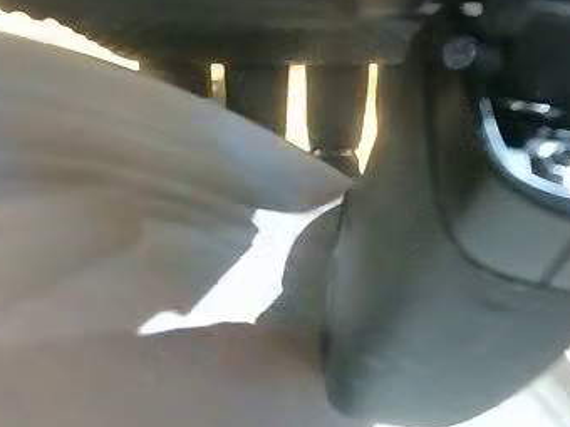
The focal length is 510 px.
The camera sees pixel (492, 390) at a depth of 7 centimetres.
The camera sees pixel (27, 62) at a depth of 9 centimetres.
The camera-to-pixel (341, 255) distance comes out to 7 centimetres.
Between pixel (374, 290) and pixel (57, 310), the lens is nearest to pixel (374, 290).
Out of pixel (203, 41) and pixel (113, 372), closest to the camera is pixel (203, 41).
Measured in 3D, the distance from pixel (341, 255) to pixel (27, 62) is 6 centimetres.
